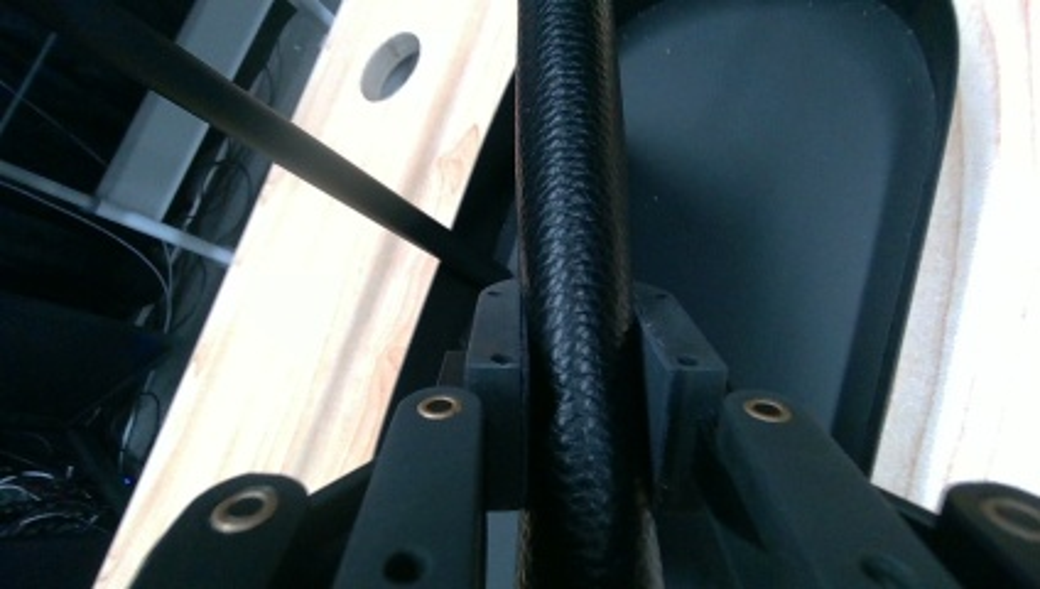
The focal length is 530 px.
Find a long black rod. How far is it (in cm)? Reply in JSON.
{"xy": [150, 57], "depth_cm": 11.9}
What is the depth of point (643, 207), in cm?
21.1
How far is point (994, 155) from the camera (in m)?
0.159
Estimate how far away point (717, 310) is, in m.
0.185
